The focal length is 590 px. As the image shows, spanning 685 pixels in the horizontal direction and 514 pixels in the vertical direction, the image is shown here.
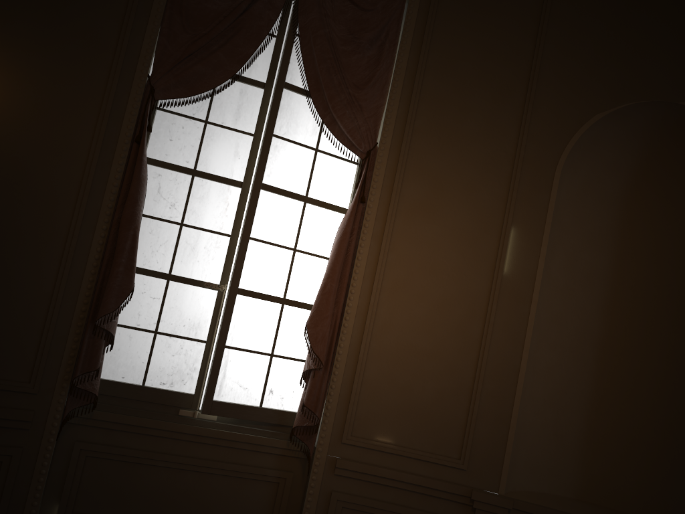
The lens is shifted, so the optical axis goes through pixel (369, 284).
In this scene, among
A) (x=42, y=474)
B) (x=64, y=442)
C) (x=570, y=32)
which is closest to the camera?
(x=42, y=474)

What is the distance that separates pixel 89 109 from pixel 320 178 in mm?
1284

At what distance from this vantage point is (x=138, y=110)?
3120 mm

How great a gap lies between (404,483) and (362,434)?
34cm

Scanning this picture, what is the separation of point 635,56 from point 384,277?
187 cm

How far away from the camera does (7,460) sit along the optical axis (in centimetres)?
284

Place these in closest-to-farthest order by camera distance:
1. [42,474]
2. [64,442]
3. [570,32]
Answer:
[42,474]
[64,442]
[570,32]

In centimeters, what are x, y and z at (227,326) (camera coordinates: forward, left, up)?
(332, 80, -23)

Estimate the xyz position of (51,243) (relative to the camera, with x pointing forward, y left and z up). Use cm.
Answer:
(294, 158, 20)

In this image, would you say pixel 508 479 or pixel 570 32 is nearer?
pixel 508 479

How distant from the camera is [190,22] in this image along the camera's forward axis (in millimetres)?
3229

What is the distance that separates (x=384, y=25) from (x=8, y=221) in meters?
2.28

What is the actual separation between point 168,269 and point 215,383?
700 millimetres

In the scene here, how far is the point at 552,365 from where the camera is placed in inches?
138

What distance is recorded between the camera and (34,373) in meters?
2.89

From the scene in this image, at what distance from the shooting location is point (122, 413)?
3253 mm

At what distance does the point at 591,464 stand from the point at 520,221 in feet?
4.85

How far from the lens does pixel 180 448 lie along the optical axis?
11.0 feet

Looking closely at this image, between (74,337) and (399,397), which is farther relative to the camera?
(399,397)

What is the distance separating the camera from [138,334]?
3.32 metres

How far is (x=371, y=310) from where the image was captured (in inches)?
132

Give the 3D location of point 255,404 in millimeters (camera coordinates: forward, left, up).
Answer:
(3405, 654, -689)
